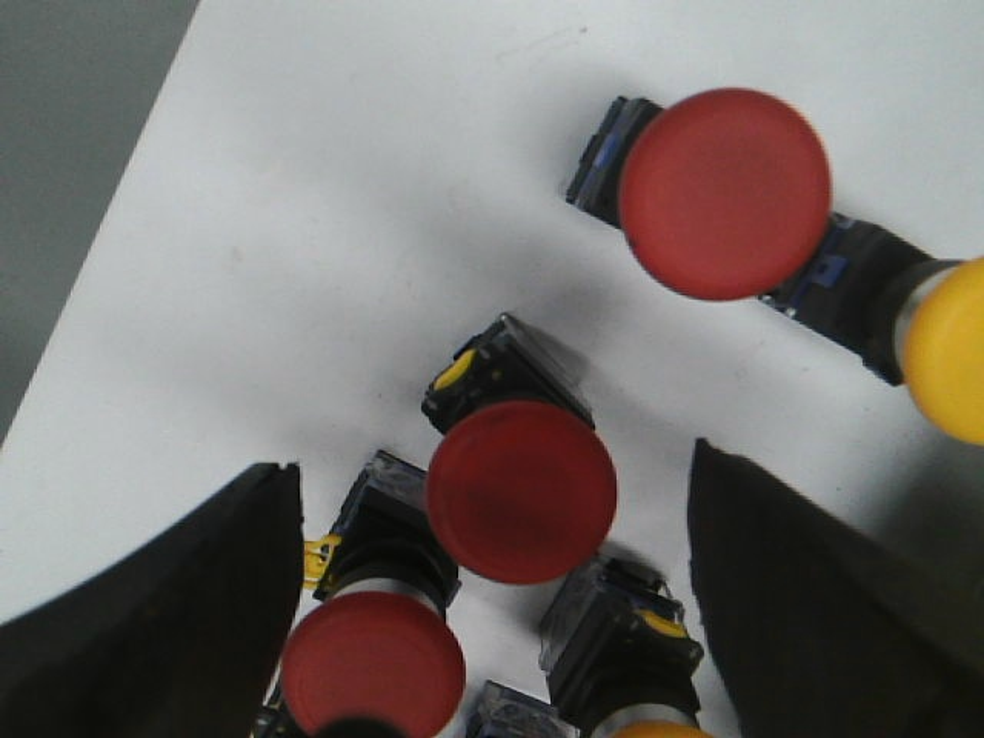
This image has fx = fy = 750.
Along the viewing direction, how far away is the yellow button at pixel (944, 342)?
About 14.4 centimeters.

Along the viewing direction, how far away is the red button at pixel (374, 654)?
About 15.6 centimeters.

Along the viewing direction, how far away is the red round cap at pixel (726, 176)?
About 13.6 centimeters.

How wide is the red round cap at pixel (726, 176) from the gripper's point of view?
Maybe 3.8 centimeters.

